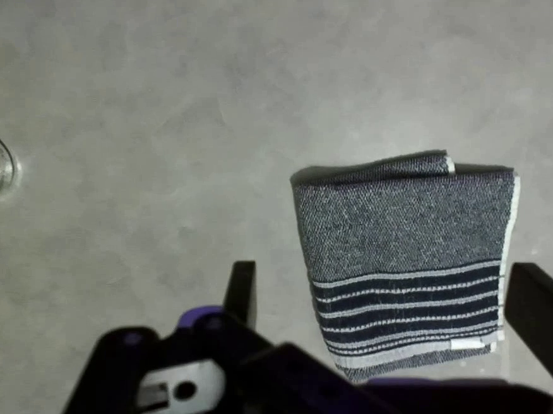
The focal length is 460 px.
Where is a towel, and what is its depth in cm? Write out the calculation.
Position in the image: (406, 222)
Opposite edges: (308, 278), (506, 250)
Apparent size = √((506 - 308)² + (278 - 250)²) = 200 px
Real size ≈ 23.3 cm
Depth = focal length · real size / apparent size = 460 · 23.3 / 200 = 53.6 cm
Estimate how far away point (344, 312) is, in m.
0.548
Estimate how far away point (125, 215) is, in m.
0.551
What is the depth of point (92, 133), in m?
0.519
